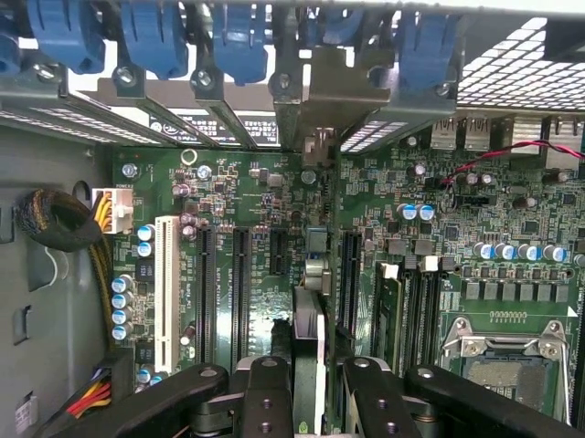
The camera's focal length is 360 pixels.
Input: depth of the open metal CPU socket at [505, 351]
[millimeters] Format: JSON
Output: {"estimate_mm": 209}
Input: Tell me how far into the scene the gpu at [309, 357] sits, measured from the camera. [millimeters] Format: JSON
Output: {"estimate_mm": 129}
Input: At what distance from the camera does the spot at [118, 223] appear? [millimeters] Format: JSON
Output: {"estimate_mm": 185}
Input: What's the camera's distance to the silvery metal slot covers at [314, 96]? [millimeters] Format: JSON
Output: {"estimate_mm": 91}
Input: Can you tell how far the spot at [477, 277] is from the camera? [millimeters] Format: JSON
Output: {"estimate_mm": 207}
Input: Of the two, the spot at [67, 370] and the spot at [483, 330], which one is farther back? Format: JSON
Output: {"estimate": "spot at [483, 330]"}
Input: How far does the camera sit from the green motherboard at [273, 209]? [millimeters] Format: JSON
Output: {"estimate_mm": 203}
